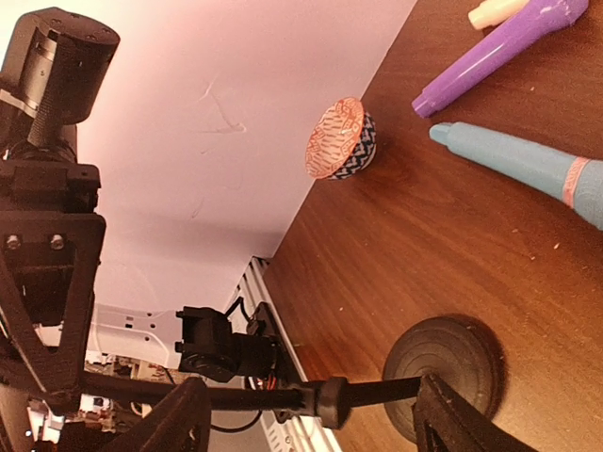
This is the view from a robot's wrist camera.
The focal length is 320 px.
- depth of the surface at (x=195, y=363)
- Around 13.5 inches.
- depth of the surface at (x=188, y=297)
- Around 24.8 inches.
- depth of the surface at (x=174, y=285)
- Around 23.8 inches.
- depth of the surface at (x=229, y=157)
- Around 20.4 inches.
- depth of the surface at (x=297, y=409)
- Around 6.1 inches.
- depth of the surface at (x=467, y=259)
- Around 10.0 inches.
